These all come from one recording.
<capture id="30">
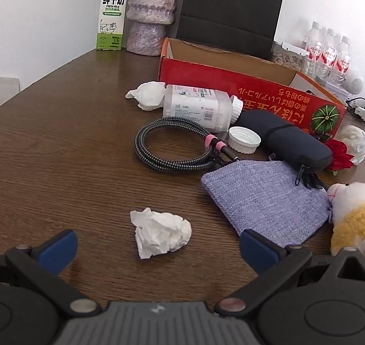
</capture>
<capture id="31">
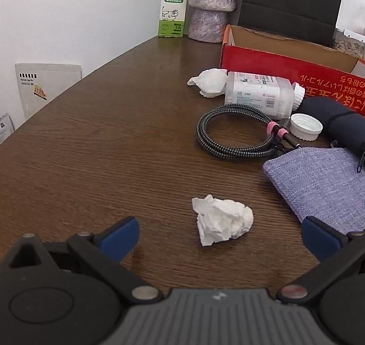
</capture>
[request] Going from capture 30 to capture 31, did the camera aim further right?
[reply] no
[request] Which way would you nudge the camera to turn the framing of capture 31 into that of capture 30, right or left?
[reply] right
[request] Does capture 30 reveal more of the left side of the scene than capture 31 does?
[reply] no
